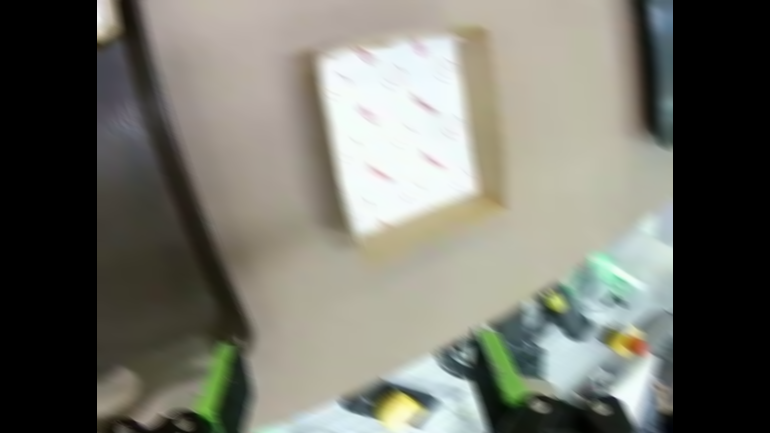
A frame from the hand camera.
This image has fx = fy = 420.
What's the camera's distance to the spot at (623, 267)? 27.3 inches
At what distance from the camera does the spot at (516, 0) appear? 12.2 inches
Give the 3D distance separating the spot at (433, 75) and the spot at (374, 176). 3.5 inches
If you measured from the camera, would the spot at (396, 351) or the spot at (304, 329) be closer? the spot at (304, 329)
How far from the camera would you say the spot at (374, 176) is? 11.8 inches
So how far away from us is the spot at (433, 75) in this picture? 11.6 inches
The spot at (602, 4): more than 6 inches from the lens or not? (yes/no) yes
